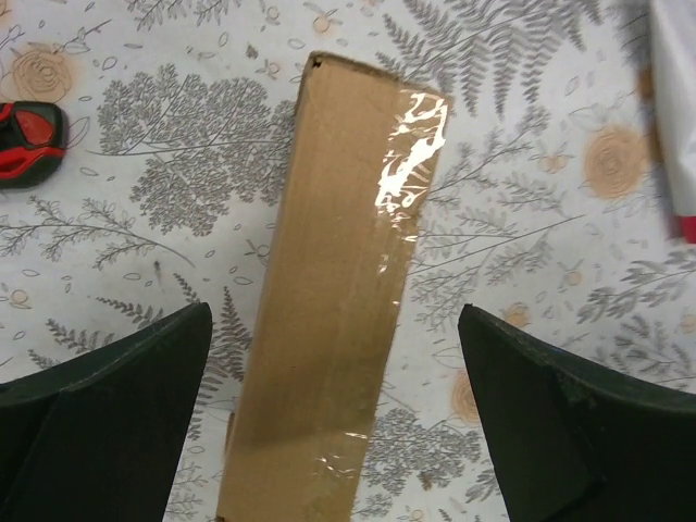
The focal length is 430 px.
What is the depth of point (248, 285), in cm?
24.4
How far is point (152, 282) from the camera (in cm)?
23.6
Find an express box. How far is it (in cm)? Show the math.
Pixel: (346, 272)
Opposite edges: (265, 285), (398, 312)
Span in the image = √((398 - 265)² + (312 - 285)²) = 136 px
Actual span ≈ 5.0 cm
Distance from the camera = focal length × actual span / span in the image = 430 × 5.0 / 136 = 15.8 cm
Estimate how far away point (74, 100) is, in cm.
21.7
